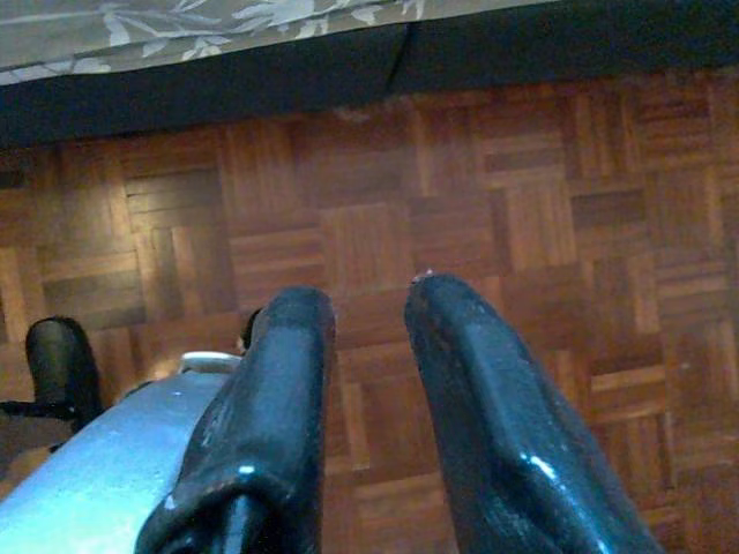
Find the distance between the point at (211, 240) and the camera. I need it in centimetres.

65 centimetres

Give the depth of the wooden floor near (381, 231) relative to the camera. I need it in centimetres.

68 centimetres

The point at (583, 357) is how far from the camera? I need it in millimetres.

728 millimetres

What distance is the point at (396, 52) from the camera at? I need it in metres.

0.52 metres

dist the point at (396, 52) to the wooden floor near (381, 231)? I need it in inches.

10 inches

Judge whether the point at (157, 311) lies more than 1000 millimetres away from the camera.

no

